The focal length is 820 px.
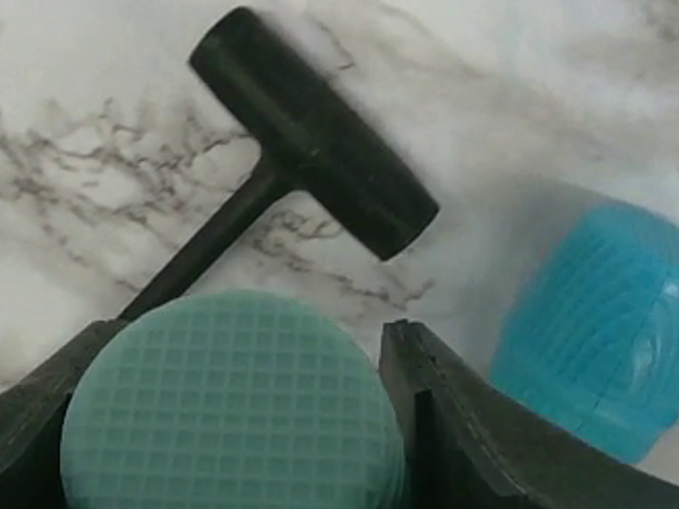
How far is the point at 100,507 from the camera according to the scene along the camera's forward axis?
0.091 meters

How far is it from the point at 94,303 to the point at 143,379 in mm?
158

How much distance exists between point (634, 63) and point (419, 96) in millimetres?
53

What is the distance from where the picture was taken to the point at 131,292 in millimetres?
246

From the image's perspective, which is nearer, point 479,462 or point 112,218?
point 479,462

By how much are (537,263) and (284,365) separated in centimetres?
13.4

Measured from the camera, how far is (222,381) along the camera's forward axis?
10.0 cm

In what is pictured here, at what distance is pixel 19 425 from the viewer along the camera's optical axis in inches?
3.65

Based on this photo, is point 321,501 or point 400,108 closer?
point 321,501

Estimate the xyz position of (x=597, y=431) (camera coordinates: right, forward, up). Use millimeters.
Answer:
(58, 186, -40)

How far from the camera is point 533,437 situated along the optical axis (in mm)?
91

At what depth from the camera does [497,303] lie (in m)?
0.227

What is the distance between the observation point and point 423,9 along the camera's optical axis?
0.204 m

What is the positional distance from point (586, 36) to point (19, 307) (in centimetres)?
18.6

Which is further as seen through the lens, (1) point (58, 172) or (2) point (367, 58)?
(1) point (58, 172)

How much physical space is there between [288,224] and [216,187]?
0.023 meters

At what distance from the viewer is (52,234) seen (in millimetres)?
245

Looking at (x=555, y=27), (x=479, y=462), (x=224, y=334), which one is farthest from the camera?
(x=555, y=27)

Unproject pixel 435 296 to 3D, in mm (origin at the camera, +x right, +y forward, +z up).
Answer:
(27, 230, -12)

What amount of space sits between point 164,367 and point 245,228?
12.0cm

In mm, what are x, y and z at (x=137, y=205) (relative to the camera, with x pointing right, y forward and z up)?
(-60, 236, 14)

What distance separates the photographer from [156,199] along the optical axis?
0.234 metres

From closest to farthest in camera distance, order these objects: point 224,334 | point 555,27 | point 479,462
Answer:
point 479,462
point 224,334
point 555,27
